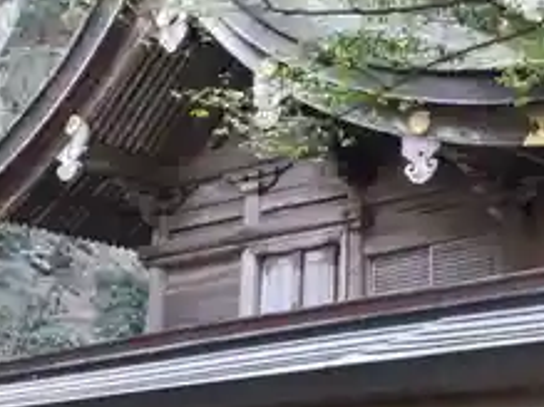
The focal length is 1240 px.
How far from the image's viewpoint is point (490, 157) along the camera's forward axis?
8.71 m

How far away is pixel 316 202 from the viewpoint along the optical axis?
1051 centimetres

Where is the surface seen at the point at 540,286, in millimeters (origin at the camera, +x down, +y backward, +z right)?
(313, -4538, 992)

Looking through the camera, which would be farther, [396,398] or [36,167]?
[36,167]

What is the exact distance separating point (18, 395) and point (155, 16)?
202 inches

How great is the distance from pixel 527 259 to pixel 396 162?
1425 mm

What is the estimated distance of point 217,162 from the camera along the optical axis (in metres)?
11.2

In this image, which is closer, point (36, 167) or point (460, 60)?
point (460, 60)

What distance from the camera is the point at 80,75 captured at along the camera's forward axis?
10652 mm

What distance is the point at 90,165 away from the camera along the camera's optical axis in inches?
436

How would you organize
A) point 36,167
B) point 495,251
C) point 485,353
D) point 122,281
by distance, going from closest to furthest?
point 485,353
point 495,251
point 36,167
point 122,281

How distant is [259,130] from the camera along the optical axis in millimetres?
8910

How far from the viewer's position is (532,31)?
297 inches

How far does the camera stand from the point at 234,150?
1109cm

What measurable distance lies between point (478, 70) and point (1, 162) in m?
5.06

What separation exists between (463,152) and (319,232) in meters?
2.10

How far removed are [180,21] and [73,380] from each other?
15.7 feet

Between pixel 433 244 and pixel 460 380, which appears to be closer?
pixel 460 380

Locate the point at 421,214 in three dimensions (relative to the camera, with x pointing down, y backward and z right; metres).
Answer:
(0.09, -9.73, 1.17)

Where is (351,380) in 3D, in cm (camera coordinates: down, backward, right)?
(54, -381, 24)

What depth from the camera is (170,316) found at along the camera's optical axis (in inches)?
453

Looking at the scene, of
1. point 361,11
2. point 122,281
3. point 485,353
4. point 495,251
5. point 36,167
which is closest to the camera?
point 485,353

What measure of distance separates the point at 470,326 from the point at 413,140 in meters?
4.16
